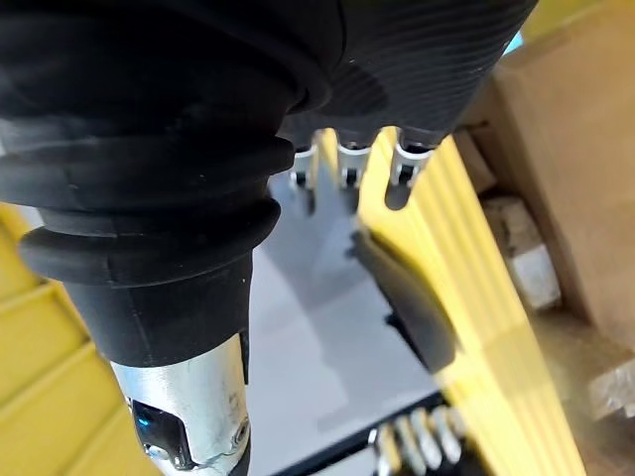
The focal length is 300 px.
Check: pixel x=172, y=327 nearer than 120 mm to camera?
Answer:
Yes
Which is at less depth: pixel x=604, y=261 or pixel x=472, y=36?
Answer:
pixel x=472, y=36
camera distance: pixel x=564, y=136 less than pixel x=362, y=37?
Answer:
No
Work out which of pixel x=262, y=178 and pixel x=353, y=94 is closer to the camera.
Answer:
pixel x=262, y=178
Report the point-to-point distance between pixel x=604, y=261 and pixel x=353, y=94. Measure in mm.
Answer:
617
